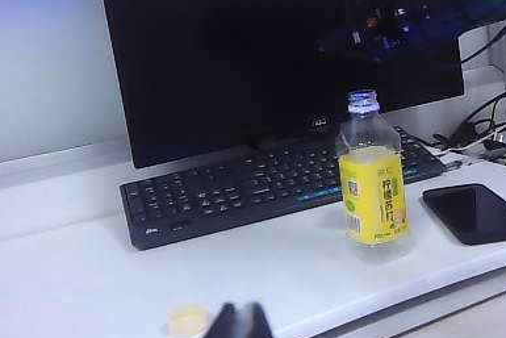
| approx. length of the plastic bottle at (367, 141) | 18.1 centimeters |
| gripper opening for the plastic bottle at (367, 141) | 6.3 centimeters |
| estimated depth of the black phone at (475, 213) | 69.0 centimeters |
